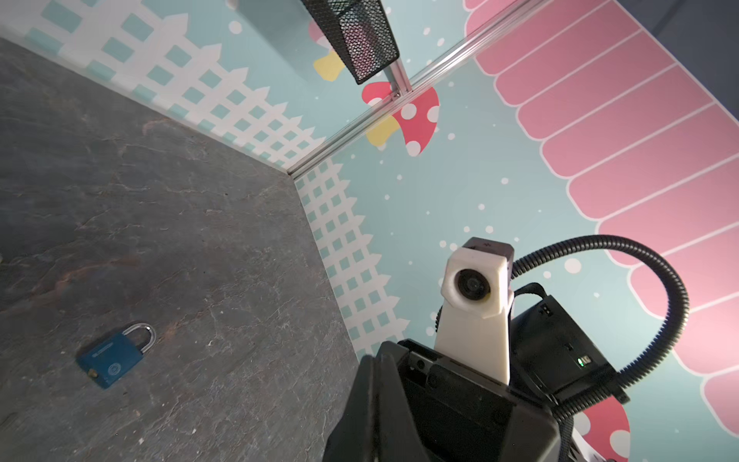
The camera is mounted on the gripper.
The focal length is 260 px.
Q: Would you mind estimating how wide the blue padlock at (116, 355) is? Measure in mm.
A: I'd put it at 37mm.
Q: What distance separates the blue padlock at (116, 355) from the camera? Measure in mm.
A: Looks like 263mm.
